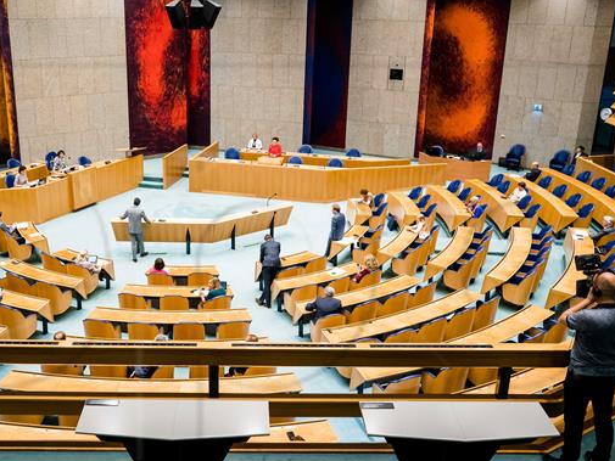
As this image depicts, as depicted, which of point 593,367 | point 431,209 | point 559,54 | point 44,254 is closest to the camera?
point 593,367

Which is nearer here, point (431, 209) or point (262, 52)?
point (431, 209)

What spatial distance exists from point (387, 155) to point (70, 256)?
1301cm

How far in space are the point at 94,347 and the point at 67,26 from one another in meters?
16.3

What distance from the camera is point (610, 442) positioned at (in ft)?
14.0

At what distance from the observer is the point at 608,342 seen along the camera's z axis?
4.05 meters

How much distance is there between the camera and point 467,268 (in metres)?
11.5

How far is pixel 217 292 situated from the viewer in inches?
398

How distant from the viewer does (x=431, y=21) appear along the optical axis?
20.6m

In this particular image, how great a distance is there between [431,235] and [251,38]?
35.5 feet

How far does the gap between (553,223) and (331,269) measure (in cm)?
619

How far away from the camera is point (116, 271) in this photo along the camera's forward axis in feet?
39.6

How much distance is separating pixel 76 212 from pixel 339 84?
1026 centimetres

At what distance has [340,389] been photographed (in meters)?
8.49

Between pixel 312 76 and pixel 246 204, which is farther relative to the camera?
pixel 312 76

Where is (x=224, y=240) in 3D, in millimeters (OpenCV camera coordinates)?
(-1761, 205, 13909)

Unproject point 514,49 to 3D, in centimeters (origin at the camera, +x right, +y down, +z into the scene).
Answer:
(634, -560, 2082)

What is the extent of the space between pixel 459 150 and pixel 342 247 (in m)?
11.1

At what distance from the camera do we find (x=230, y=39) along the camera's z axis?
68.0 feet

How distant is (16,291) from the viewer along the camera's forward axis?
10163mm

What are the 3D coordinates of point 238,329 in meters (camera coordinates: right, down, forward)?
(-0.92, 1.30, 8.66)

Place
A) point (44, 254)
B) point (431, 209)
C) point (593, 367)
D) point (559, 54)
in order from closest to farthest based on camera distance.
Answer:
point (593, 367) → point (44, 254) → point (431, 209) → point (559, 54)

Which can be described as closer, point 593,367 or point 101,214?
point 593,367
